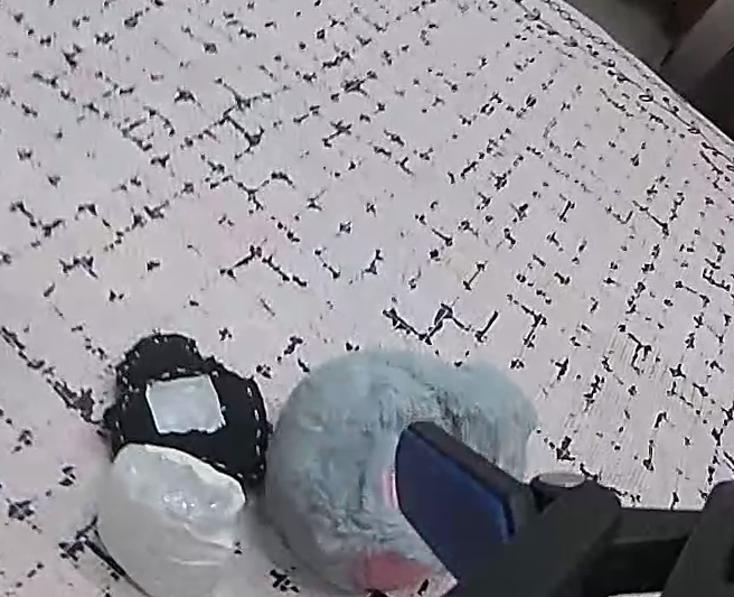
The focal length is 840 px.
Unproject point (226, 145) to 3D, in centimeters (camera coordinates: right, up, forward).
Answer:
(-6.4, 7.1, 37.7)

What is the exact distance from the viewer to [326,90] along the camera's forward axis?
44.6cm

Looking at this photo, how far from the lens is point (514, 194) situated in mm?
453

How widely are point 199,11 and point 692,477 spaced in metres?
0.358

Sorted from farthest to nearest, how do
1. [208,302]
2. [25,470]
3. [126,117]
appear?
[126,117], [208,302], [25,470]

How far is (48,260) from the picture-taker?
305mm

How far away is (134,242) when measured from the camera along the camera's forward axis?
1.072 ft

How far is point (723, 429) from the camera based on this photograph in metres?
0.411

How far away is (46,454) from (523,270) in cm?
25.0

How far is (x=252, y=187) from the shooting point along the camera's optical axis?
0.369 m

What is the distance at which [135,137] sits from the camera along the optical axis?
0.357 metres

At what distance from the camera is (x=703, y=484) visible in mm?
380

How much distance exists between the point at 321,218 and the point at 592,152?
0.227 metres

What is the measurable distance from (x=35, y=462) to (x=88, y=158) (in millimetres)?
141

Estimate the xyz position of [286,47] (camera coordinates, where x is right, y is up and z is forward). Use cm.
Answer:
(-4.2, 14.1, 45.4)

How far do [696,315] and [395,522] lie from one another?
0.945ft

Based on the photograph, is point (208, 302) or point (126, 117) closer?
point (208, 302)

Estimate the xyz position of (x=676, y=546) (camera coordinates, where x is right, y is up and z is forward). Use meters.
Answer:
(0.039, -0.030, 0.095)

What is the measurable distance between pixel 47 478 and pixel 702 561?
23.2 cm

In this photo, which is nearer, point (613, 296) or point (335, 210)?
point (335, 210)

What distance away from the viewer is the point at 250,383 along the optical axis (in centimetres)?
29.6

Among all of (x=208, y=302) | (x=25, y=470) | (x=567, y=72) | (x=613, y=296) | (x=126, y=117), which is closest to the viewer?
(x=25, y=470)

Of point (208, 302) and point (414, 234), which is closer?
point (208, 302)
